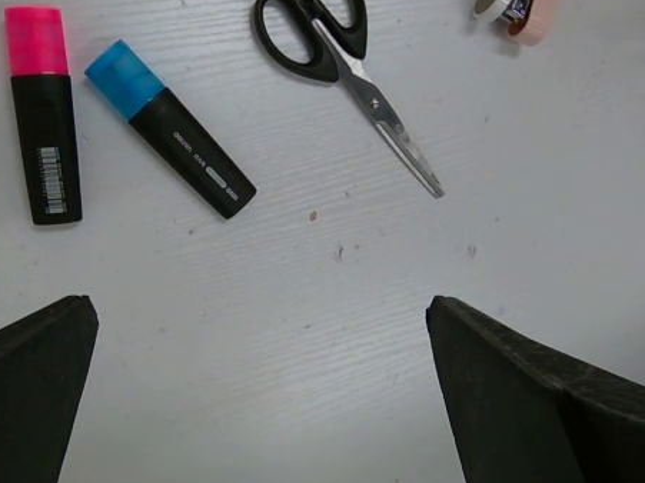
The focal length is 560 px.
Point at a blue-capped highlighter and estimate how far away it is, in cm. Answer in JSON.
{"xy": [117, 73], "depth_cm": 27.5}
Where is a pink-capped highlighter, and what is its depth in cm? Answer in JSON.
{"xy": [42, 87], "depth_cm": 26.6}
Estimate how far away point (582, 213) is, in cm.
37.4
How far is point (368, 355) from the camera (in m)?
0.34
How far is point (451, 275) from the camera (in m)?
0.35
